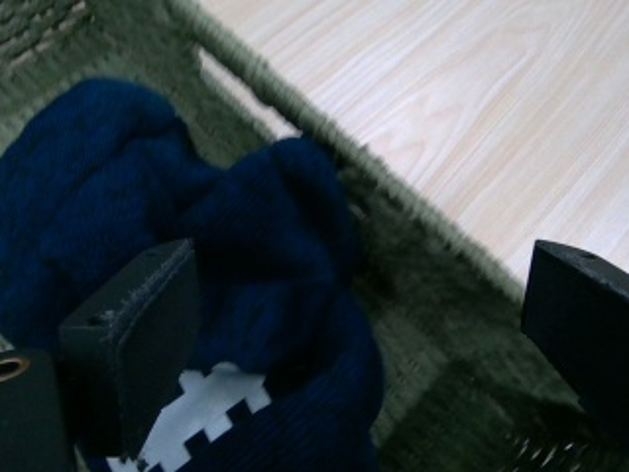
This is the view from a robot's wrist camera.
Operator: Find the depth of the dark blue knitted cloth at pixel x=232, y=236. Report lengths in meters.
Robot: about 0.152 m
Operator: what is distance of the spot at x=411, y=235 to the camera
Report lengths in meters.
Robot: about 0.148 m
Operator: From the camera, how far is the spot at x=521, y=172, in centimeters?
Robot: about 27.1 cm
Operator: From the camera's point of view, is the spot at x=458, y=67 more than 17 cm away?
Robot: yes
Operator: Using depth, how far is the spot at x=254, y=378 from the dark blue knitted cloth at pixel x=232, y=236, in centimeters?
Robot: about 5.5 cm
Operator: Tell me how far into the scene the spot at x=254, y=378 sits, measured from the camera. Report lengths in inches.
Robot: about 6.4 in
